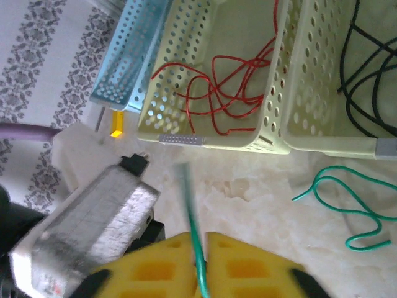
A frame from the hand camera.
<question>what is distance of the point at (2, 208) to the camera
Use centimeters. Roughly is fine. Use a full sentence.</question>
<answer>From the lens, the point at (2, 208) is about 14 cm away.</answer>
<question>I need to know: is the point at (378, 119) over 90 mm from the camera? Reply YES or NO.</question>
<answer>YES.</answer>
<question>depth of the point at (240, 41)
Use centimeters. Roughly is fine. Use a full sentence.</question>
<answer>The camera sees the point at (240, 41) at a depth of 37 cm.</answer>
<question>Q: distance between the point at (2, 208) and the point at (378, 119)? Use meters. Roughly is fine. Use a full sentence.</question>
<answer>The point at (2, 208) and the point at (378, 119) sit about 0.29 m from each other.</answer>
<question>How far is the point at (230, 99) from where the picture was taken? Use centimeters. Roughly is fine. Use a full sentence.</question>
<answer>Seen from the camera, the point at (230, 99) lies at a depth of 35 cm.</answer>
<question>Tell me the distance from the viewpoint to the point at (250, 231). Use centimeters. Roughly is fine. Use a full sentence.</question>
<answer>In camera coordinates, the point at (250, 231) has a depth of 28 cm.</answer>
